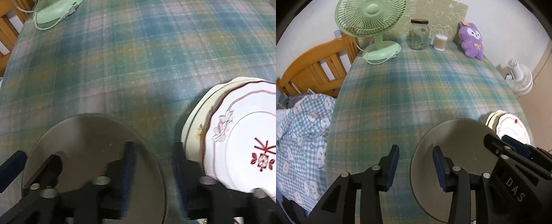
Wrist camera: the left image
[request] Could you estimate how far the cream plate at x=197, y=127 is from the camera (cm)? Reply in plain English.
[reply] The camera sees the cream plate at x=197, y=127 at a depth of 17.8cm.
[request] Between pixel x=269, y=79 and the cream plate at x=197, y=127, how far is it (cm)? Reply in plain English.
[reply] From the cream plate at x=197, y=127 to pixel x=269, y=79 it is 18.1cm.
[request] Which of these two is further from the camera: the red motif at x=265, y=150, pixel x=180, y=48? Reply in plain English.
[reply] Checking the red motif at x=265, y=150 against pixel x=180, y=48, the farther from the camera turns out to be pixel x=180, y=48.
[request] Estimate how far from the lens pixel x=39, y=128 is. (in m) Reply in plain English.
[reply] Along the camera's viewing axis, pixel x=39, y=128 is 0.250m out.
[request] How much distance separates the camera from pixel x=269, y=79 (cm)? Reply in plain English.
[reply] In camera coordinates, pixel x=269, y=79 has a depth of 22.9cm.
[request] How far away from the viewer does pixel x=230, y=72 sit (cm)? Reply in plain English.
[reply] From the lens, pixel x=230, y=72 is about 24.3cm away.
